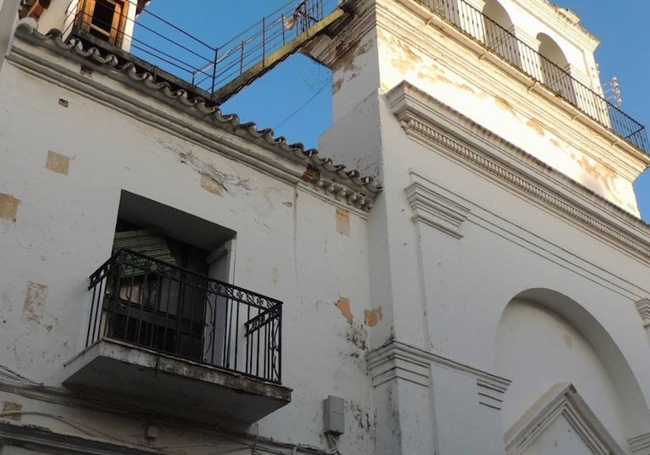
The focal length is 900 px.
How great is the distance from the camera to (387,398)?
966cm

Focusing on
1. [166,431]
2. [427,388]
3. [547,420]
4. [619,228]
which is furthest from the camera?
[619,228]

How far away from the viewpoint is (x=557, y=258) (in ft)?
42.2

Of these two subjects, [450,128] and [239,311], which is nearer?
[239,311]

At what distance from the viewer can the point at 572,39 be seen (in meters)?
17.5

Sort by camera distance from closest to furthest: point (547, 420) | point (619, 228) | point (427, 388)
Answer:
point (427, 388) < point (547, 420) < point (619, 228)

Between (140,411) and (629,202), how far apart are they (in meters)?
10.6

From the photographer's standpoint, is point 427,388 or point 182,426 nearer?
point 182,426

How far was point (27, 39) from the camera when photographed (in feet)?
28.6

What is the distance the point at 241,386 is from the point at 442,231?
13.5ft

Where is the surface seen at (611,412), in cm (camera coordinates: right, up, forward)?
(423, -273, 1310)

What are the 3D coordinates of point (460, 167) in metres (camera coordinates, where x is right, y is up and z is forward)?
(1.84, 0.81, 12.05)

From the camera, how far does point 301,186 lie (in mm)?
10540

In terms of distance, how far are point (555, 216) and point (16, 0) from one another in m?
8.06

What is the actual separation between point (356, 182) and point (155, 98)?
268 centimetres

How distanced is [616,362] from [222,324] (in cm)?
690

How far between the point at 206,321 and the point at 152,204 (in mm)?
1309

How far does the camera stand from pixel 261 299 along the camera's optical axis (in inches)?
360

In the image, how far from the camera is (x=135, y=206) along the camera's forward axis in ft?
30.2

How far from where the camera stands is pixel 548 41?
55.7 ft

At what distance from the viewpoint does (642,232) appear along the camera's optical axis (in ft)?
47.9

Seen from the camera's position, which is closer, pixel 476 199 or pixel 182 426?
pixel 182 426

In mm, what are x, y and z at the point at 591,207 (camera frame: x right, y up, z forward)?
(4134, 303, 13685)
